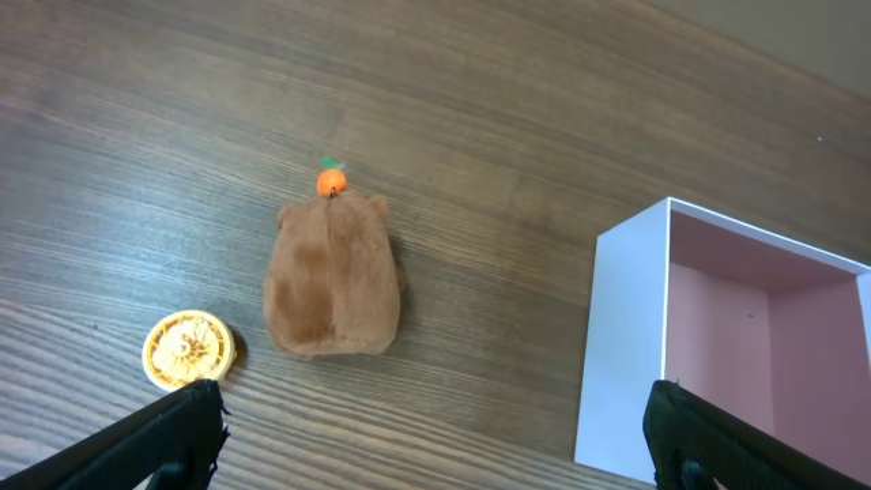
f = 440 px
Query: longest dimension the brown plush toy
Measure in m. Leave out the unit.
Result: 0.125
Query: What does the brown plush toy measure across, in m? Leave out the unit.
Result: 0.075
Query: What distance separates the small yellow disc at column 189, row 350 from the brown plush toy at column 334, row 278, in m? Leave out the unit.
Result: 0.108
